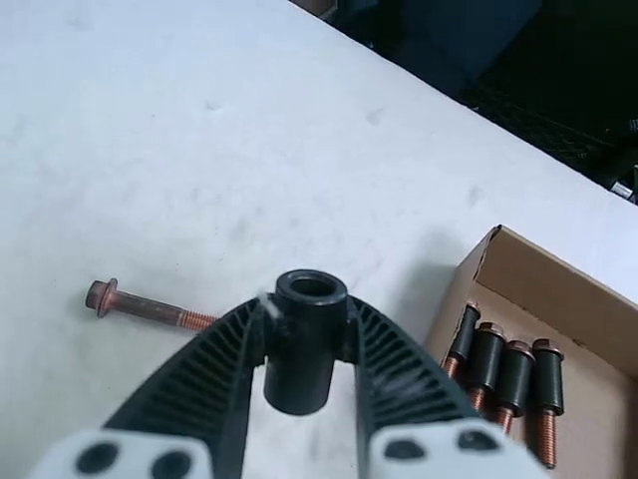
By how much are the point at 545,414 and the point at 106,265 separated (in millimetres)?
256

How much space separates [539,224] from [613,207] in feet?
0.324

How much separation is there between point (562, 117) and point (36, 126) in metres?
0.592

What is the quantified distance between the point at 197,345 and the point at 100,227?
0.188 metres

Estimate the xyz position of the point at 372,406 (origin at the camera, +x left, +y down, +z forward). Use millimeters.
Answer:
(-8, 32, 87)

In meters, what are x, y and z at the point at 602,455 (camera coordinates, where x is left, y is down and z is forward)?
(-0.157, 0.123, 0.257)

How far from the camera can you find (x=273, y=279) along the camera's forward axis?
27.0cm

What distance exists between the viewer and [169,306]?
0.233 meters

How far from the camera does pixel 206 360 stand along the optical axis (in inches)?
3.96

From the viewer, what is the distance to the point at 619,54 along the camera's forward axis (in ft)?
1.609

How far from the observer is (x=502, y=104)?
0.612 meters

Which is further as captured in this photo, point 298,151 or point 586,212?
point 586,212

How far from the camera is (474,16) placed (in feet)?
1.434

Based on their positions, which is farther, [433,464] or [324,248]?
[324,248]

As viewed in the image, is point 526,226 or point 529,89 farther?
point 529,89

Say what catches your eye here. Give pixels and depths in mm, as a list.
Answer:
- black sleeve (304, 349): 123 mm

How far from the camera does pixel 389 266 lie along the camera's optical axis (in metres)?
0.299

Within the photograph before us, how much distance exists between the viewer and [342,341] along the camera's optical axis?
5.02 inches
